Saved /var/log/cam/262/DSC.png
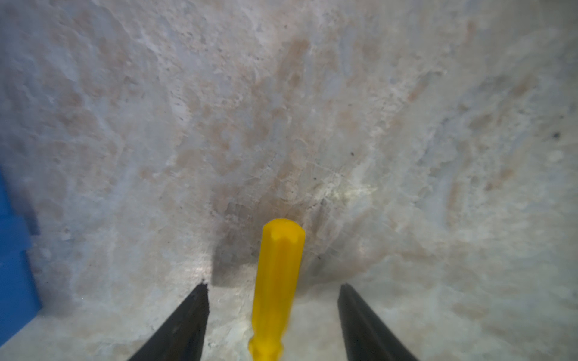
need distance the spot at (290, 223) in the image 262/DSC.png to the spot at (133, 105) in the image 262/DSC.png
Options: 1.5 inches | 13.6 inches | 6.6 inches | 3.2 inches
3.2 inches
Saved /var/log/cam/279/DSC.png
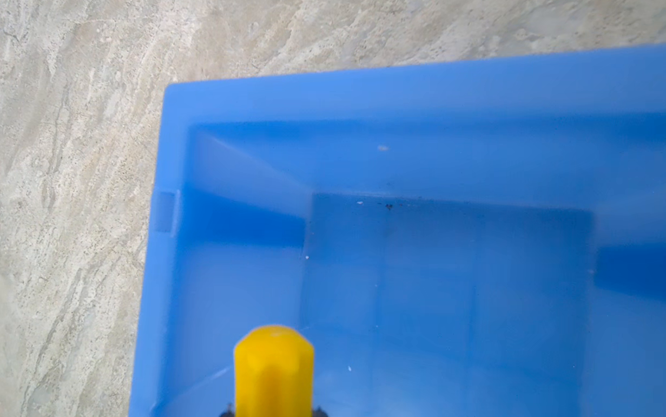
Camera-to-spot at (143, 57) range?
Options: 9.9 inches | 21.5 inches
9.9 inches
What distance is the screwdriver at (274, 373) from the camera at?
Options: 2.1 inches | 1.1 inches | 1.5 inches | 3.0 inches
3.0 inches
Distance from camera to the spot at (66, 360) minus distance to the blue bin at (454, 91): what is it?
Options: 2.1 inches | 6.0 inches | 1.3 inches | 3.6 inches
6.0 inches
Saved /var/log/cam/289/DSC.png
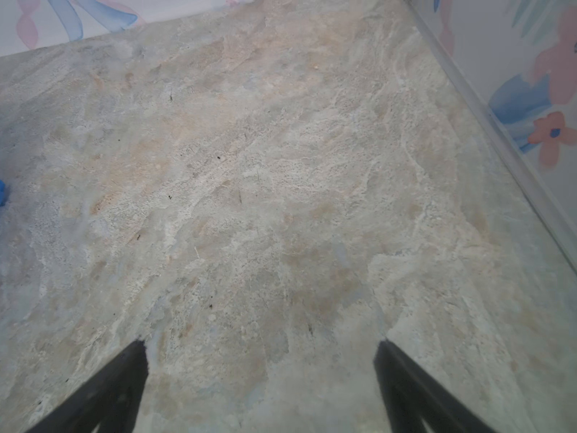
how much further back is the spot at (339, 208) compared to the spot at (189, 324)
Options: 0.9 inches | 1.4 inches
1.4 inches
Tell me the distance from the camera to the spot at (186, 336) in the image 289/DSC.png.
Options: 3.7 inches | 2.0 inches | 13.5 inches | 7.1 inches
7.1 inches
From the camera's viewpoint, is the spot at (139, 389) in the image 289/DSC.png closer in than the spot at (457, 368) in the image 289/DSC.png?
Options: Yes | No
Yes
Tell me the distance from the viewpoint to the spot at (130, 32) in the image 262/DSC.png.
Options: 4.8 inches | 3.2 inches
3.2 inches
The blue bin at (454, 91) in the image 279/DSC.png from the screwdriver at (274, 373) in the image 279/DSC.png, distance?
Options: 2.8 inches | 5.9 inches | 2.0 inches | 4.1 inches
2.8 inches
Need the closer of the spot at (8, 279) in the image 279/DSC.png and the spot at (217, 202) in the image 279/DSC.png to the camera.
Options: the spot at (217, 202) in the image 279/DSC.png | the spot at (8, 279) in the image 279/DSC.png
the spot at (217, 202) in the image 279/DSC.png
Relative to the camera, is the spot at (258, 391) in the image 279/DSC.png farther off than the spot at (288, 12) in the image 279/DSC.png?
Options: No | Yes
No
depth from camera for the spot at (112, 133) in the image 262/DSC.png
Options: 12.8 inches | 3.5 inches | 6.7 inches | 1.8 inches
3.5 inches
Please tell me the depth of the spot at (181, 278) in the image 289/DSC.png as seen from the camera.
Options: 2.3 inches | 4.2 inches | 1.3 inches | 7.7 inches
7.7 inches
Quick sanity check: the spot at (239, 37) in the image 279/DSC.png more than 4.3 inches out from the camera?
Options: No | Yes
Yes
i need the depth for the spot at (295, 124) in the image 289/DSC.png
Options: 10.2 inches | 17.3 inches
10.2 inches
